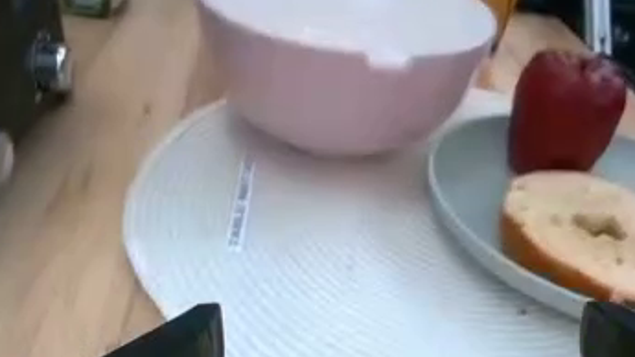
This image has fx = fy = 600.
Which way should I slide the picture under the crop box to centre the apple, right or left?
Answer: left
Which way does the apple travel if it's shoved outward, away from the photo's middle, left or right?
Answer: right
